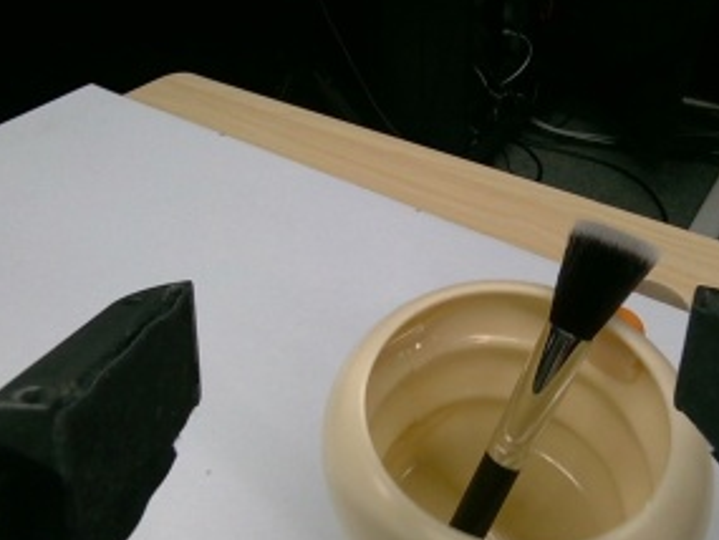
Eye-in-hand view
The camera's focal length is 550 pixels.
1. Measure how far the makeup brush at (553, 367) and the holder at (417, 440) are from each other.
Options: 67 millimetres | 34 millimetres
67 millimetres
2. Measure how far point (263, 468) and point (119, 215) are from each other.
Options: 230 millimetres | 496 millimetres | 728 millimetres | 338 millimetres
230 millimetres
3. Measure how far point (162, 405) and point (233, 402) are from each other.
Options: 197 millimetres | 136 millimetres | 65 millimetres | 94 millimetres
197 millimetres
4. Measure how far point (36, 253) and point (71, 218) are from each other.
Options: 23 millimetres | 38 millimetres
38 millimetres
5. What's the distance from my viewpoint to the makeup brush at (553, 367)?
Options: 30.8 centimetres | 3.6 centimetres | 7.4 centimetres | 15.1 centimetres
15.1 centimetres
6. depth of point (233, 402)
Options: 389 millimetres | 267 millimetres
267 millimetres
